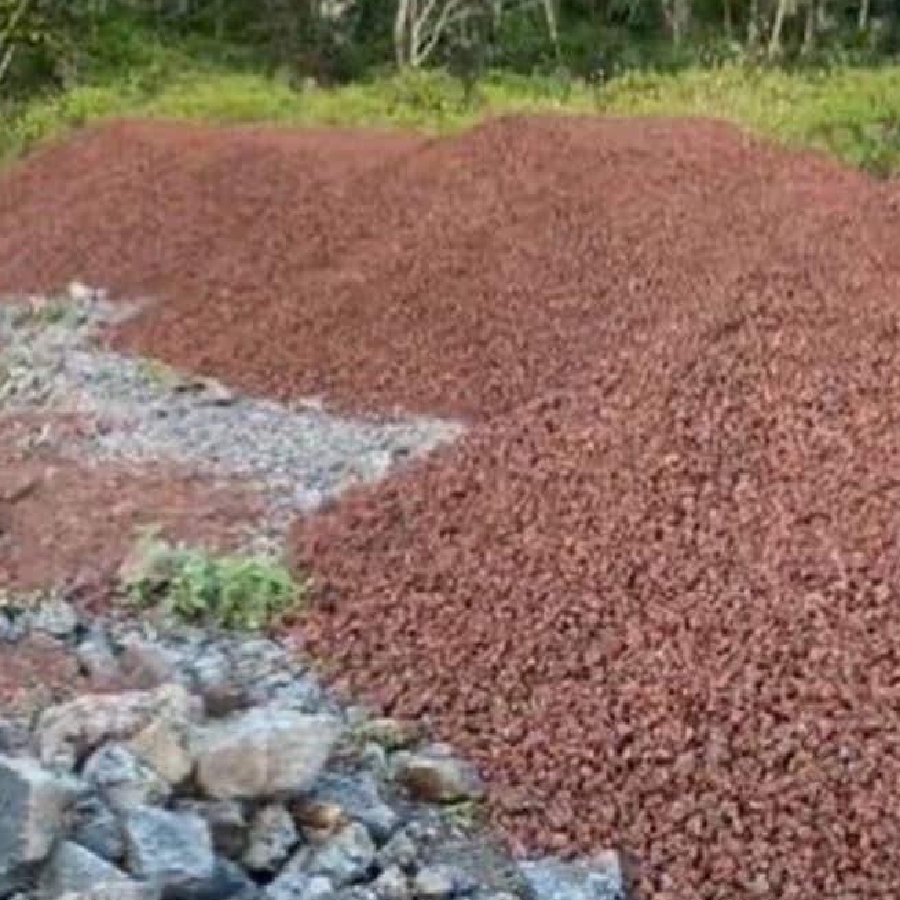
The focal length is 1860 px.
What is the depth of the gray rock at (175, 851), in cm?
216.0
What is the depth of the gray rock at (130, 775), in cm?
234.2
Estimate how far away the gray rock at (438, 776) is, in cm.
257.0
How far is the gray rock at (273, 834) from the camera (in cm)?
230.7
